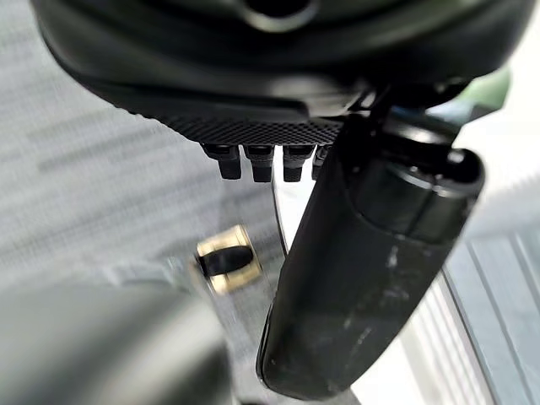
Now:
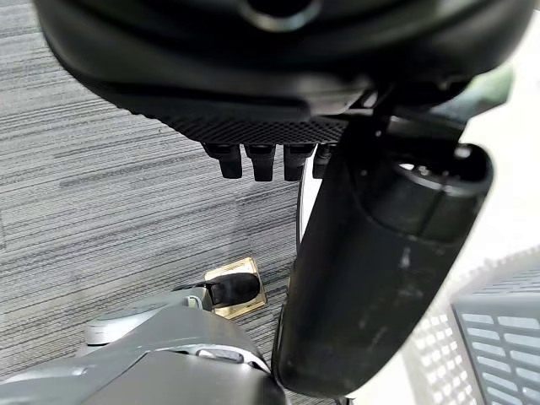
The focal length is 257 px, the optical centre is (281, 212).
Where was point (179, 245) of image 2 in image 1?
[168, 222]
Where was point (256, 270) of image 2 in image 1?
[249, 242]
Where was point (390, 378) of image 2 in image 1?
hidden
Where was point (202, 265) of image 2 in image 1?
[194, 239]
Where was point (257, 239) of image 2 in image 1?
[247, 210]
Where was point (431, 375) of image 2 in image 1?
hidden
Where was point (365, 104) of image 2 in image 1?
on the gripper
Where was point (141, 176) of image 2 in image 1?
[121, 154]
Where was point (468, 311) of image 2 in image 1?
hidden
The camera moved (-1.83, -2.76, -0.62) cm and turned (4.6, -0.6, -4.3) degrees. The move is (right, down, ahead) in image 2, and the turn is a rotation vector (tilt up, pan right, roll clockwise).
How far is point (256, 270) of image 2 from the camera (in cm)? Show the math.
Match in image 1: (249, 242)
Lens distortion: small
Corrected for the turn = (249, 242) rotated by (-4.6, 0.6, 4.3) degrees = (248, 261)
Disparity in y = 261 - 270 = -9 px, too small to triangulate
Depth by eye ~ 62.5 cm
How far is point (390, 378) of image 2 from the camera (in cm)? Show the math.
Match in image 1: hidden, so can't triangulate
Depth by eye ~ 25.3 cm
